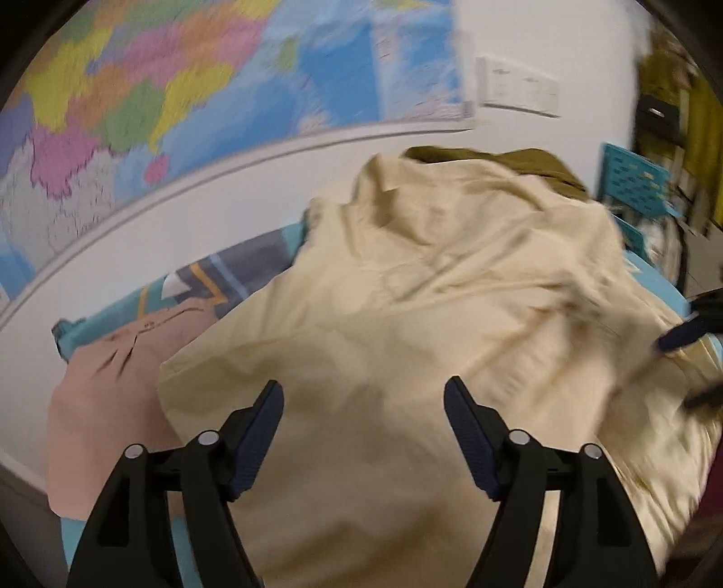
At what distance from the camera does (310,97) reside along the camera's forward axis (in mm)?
259

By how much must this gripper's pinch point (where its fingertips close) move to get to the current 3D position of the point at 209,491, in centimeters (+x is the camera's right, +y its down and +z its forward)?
(-3.7, 1.0, -8.1)

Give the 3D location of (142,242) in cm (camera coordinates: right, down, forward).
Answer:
(-28.7, -8.7, 27.5)

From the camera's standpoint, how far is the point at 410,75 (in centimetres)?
27.5

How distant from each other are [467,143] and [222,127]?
36.7cm

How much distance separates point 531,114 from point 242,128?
512mm

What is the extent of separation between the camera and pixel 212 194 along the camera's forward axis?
0.951 feet

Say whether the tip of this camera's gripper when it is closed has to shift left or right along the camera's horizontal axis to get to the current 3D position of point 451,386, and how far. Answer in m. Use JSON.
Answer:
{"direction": "right", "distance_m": 0.036}

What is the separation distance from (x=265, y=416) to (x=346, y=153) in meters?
0.340

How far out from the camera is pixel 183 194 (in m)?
0.270

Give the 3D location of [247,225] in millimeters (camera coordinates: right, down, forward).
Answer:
(-150, -111, 335)

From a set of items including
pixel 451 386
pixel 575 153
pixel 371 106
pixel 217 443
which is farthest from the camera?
pixel 575 153

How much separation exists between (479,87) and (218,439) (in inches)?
20.33

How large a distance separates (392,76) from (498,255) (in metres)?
0.270

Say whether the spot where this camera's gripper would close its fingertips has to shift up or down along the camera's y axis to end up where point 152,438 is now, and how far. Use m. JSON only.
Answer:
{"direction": "down", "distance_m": 0.071}

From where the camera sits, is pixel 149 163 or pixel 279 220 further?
pixel 279 220

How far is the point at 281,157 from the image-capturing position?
0.299 m

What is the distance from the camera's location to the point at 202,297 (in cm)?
33.8

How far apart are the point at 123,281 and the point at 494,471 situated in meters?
0.441

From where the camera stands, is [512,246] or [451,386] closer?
[451,386]

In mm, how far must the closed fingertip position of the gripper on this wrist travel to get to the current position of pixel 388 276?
198

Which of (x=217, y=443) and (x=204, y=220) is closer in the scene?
(x=217, y=443)

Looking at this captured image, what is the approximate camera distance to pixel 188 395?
188mm

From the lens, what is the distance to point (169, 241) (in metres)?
0.296

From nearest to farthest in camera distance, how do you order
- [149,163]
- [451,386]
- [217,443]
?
[217,443]
[451,386]
[149,163]

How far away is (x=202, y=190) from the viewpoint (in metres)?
0.280

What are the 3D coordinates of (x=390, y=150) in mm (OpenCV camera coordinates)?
(42, -223, 347)
